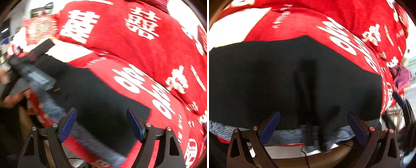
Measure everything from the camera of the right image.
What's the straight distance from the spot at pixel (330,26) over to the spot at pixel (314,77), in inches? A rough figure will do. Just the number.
12
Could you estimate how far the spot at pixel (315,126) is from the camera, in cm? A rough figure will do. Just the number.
12
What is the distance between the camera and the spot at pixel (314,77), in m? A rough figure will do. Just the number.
0.13
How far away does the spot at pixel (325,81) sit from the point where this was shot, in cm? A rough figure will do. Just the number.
13
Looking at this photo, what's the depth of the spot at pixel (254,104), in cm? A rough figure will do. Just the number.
9
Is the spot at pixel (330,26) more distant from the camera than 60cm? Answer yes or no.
No
